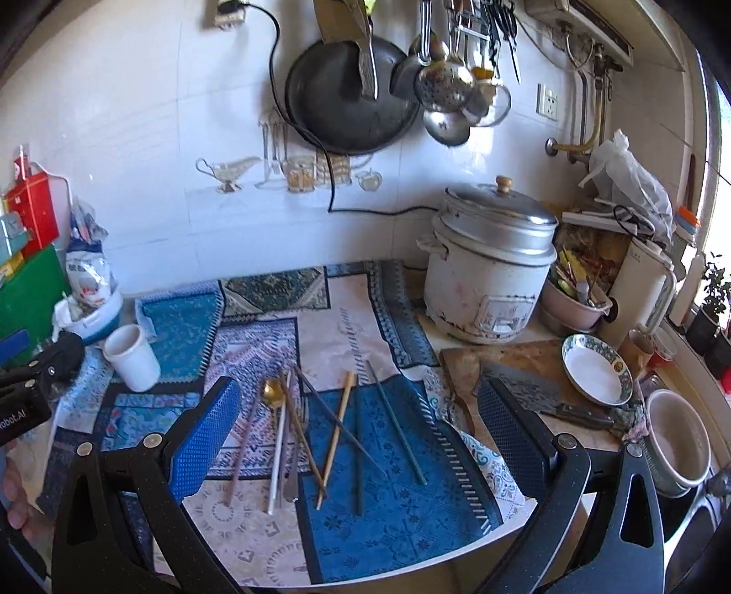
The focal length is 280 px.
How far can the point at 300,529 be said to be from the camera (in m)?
0.248

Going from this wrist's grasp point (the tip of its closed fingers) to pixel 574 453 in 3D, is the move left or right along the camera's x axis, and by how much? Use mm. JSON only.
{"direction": "right", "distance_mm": 64}

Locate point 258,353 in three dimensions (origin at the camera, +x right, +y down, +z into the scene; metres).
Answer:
(-0.180, 0.093, 0.486)

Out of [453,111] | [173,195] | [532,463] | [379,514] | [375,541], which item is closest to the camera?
[532,463]

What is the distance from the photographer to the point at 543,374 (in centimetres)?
42.5

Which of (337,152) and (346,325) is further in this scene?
(346,325)

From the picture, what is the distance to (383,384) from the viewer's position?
1.452 ft

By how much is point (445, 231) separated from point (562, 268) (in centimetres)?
33.5

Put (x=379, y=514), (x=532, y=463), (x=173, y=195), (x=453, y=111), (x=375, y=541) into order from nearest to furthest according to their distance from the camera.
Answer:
(x=532, y=463), (x=375, y=541), (x=379, y=514), (x=453, y=111), (x=173, y=195)

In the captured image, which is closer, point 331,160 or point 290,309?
point 331,160

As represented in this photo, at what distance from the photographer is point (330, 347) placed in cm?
50.9

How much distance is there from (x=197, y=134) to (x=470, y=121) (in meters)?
0.519

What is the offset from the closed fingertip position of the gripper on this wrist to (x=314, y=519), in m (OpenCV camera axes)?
(-0.053, 0.223, 0.132)

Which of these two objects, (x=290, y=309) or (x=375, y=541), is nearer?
(x=375, y=541)

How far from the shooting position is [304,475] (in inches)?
12.22

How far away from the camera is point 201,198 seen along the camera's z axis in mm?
479

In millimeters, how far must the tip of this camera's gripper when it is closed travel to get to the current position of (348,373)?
340

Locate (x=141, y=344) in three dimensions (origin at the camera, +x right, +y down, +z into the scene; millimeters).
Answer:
(-357, 71, 364)

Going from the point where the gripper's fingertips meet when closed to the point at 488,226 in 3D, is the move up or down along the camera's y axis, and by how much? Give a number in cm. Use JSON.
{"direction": "up", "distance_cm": 15.4}

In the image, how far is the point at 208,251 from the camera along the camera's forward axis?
54.4 cm

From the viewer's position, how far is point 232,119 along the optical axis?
15.88 inches

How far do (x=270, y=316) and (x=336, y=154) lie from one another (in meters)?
0.353

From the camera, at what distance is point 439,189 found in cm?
56.5

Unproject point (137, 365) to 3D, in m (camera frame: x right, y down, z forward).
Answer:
(-0.367, 0.106, 0.357)

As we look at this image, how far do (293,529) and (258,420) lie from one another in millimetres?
174

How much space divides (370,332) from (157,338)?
45.6 centimetres

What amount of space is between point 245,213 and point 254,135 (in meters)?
0.161
